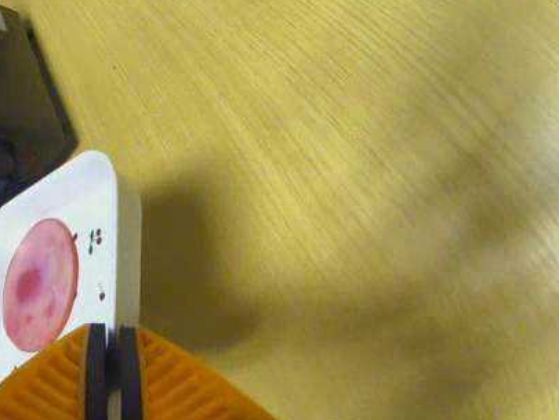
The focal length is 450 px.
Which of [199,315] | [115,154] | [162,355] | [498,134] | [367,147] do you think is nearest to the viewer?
[162,355]

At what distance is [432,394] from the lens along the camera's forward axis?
0.208m

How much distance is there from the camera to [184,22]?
0.305 m

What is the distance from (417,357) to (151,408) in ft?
0.511

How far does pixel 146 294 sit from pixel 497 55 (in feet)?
0.927

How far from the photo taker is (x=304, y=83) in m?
0.254

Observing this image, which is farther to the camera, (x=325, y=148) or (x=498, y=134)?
(x=325, y=148)

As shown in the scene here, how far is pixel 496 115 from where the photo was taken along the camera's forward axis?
198 mm

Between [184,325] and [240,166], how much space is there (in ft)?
0.419

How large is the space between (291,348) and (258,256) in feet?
0.216

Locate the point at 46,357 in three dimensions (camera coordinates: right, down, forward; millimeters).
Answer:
(-64, 53, 116)

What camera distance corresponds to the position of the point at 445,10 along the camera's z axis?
0.207 m

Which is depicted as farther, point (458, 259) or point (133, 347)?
point (458, 259)

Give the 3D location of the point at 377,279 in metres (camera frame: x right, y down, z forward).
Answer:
(0.052, 0.041, 0.230)

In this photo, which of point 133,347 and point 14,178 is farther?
point 14,178

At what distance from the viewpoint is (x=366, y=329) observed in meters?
0.231

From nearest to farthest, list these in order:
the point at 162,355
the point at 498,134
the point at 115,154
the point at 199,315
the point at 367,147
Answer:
the point at 162,355 → the point at 498,134 → the point at 367,147 → the point at 199,315 → the point at 115,154

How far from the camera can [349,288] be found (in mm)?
237

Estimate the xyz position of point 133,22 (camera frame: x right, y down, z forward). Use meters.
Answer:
(-0.117, -0.182, 0.338)

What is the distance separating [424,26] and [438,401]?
215 mm

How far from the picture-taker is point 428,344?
8.38 inches

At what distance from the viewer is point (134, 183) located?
328 mm

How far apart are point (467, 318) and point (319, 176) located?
11.9cm
